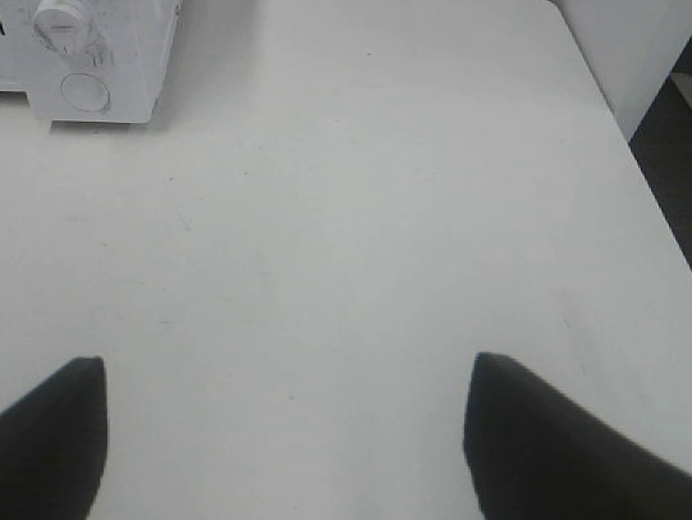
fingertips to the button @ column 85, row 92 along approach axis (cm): 40.2
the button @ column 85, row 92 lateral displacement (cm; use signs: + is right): -14.7
